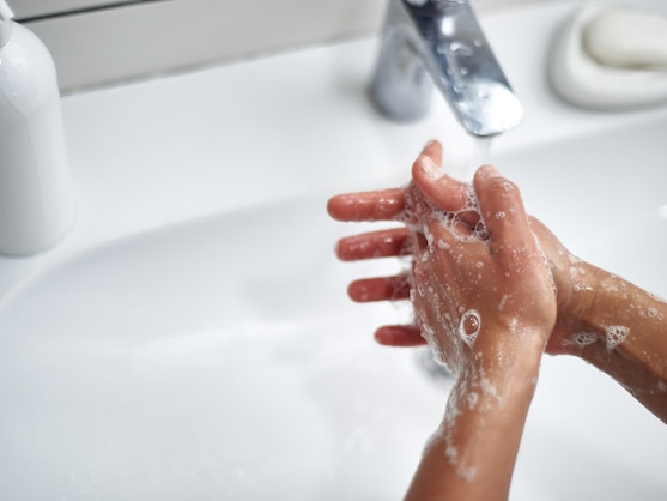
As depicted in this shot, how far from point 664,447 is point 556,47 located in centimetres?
35

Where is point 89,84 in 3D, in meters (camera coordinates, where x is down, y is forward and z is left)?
(-0.13, 0.71, 0.20)

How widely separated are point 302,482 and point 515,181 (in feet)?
1.04

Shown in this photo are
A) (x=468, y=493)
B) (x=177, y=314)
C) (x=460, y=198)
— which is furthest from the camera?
(x=177, y=314)

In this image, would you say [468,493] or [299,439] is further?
[299,439]

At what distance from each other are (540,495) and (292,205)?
29 cm

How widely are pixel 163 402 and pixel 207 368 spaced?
0.05 meters

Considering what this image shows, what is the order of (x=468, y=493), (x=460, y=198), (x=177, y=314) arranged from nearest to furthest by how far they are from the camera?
(x=468, y=493) < (x=460, y=198) < (x=177, y=314)

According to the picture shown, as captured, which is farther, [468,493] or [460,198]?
[460,198]

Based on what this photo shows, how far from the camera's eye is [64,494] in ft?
1.92

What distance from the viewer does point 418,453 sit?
68 cm

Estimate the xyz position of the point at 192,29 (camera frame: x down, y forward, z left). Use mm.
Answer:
(-178, 712, 114)

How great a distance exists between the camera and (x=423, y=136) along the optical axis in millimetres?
744

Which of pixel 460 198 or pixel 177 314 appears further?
pixel 177 314

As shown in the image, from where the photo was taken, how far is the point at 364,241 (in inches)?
25.7

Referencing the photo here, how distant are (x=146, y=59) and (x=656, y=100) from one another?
44 cm

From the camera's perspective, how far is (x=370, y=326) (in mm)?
743

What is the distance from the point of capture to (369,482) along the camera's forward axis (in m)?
0.65

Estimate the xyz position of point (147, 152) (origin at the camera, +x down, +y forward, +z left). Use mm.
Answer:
(-77, 696, 146)

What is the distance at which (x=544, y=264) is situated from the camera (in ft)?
1.83

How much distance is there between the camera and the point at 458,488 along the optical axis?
0.49m

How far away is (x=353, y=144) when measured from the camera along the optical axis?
0.73m

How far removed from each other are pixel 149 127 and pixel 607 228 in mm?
414
